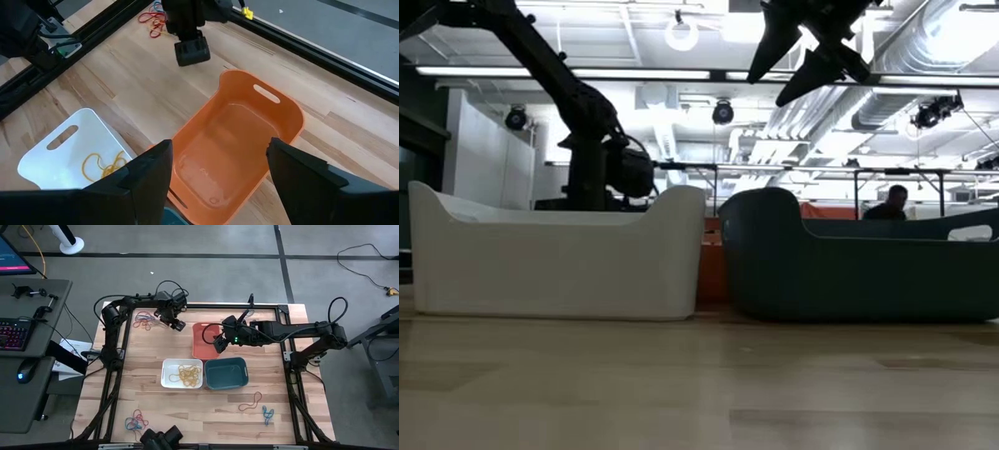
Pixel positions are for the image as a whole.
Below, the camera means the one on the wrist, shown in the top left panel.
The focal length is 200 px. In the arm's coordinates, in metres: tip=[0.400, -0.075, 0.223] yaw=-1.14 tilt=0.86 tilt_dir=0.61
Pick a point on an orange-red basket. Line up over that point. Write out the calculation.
Orange-red basket: pixel (237, 143)
Spot straight below the gripper: (241, 193)
Gap right in the image ≈ -0.001 m
Gap up in the image ≈ 0.079 m
Image right, in the arm's axes = (cos(yaw), sin(yaw)) = (cos(-1.14), sin(-1.14)) = (0.418, -0.909)
Image up, in the arm's axes = (-sin(yaw), cos(yaw)) = (0.909, 0.418)
Move = gap right × image right + gap up × image up = -0.001 × (0.418, -0.909) + 0.079 × (0.909, 0.418) = (0.071, 0.034) m
Target = tip + move = (0.400, -0.075) + (0.071, 0.034) = (0.471, -0.041) m
Distance to move = √(0.071² + 0.034²) = 0.079 m
Lined up already (within 0.02 m)? 0.079 ≥ 0.02, so no
